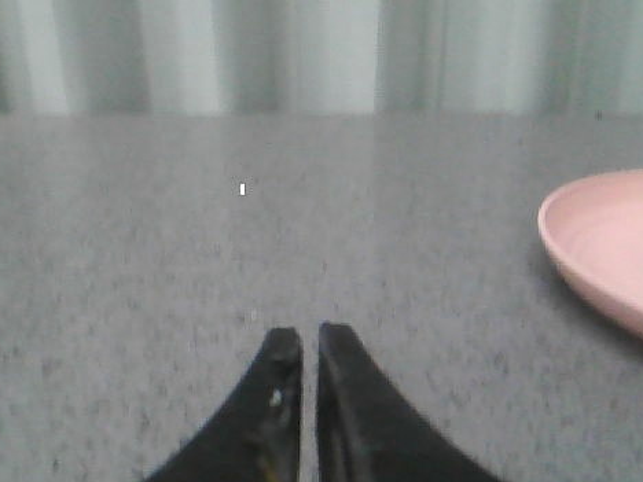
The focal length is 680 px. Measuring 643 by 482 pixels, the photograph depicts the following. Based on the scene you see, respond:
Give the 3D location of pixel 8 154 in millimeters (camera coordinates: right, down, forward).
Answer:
(-243, -67, 523)

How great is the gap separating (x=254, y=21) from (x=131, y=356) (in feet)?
1.420

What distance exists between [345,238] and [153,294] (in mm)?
112

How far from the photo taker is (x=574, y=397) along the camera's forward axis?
0.819ft

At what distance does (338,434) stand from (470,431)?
16.3 centimetres

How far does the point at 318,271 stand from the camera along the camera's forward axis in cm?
34.0

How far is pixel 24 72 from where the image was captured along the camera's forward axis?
24.78 inches

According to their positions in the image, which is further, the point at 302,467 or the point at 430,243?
the point at 430,243

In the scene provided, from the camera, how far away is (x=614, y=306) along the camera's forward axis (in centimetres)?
27.0

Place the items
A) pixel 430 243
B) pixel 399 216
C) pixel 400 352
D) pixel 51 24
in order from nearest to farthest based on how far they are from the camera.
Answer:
pixel 400 352
pixel 430 243
pixel 399 216
pixel 51 24

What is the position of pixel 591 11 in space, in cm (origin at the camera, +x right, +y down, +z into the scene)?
(24.5, -20.9, 61.8)

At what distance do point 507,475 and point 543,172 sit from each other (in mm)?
301

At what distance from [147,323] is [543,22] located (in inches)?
18.64

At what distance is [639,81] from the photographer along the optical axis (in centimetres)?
62.8

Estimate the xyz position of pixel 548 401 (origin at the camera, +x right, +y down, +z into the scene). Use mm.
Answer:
(81, 57, 248)

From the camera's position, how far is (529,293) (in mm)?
319

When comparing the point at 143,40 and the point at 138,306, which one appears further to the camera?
the point at 143,40

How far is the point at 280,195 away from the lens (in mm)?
437

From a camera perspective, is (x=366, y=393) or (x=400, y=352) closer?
(x=366, y=393)

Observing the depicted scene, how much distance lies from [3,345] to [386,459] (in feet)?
0.826

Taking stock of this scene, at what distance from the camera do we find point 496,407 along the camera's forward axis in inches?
9.64

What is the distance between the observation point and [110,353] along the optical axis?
27.5 cm

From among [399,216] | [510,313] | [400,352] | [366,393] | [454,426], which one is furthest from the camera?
[399,216]
